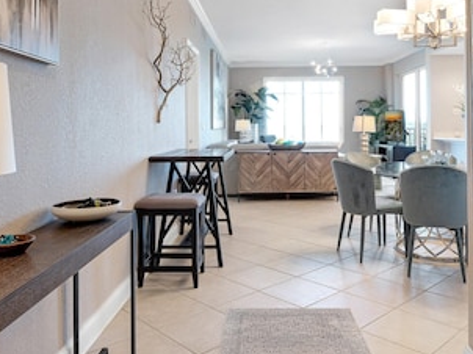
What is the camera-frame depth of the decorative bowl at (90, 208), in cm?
191.7
